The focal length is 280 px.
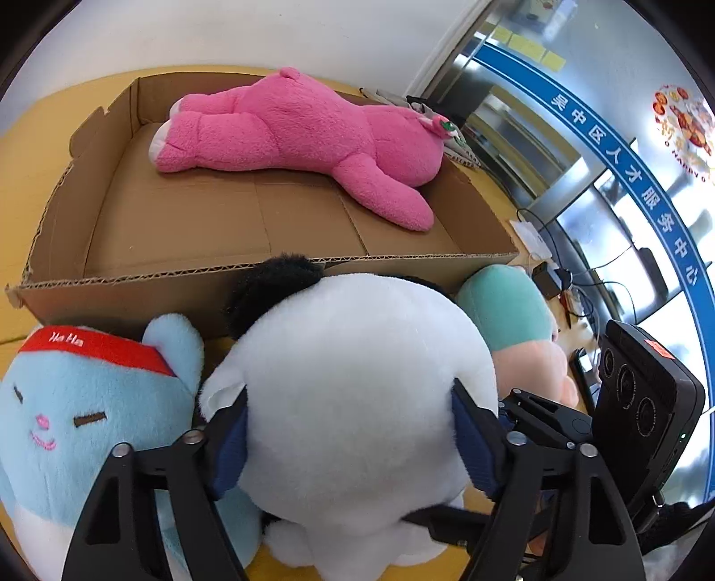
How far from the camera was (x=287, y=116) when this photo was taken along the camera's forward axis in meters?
0.21

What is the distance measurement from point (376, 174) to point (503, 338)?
216mm

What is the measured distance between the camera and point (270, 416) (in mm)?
93

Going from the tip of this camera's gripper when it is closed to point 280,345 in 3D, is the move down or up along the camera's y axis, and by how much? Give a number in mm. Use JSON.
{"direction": "up", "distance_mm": 21}

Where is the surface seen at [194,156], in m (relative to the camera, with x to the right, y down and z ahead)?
(-0.156, -0.149, 0.207)

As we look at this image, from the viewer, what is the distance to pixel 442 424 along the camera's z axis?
96 millimetres

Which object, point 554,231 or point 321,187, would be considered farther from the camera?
point 554,231

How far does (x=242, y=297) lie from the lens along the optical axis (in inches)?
4.32

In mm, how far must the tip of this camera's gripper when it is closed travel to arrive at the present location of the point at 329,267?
60

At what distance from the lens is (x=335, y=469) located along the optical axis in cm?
9.1

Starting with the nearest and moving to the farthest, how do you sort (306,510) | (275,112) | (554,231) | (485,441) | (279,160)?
(485,441) → (306,510) → (275,112) → (279,160) → (554,231)

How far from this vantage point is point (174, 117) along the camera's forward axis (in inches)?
7.19

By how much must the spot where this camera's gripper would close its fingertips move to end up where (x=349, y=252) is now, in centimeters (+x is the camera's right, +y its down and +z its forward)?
(-0.3, -9.0, 13.7)

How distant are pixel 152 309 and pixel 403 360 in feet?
0.40

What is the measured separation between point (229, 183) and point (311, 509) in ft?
0.94

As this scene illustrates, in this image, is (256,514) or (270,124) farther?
(270,124)

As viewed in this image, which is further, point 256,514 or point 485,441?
point 256,514

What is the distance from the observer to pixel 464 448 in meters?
0.09

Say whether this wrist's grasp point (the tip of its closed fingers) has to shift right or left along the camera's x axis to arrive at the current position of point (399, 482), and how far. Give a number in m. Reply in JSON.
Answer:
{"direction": "right", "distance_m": 0.019}

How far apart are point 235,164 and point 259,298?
199mm

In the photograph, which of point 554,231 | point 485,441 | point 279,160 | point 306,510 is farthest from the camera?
point 554,231

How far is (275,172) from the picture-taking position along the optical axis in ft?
0.92

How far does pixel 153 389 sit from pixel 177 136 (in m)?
0.24

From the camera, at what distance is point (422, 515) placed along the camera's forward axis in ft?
0.30

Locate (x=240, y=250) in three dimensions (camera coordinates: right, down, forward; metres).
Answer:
(-0.095, -0.049, 0.214)

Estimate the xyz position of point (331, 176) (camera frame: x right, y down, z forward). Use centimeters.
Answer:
(-2.4, -15.1, 28.9)

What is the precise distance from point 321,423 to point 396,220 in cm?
26.8
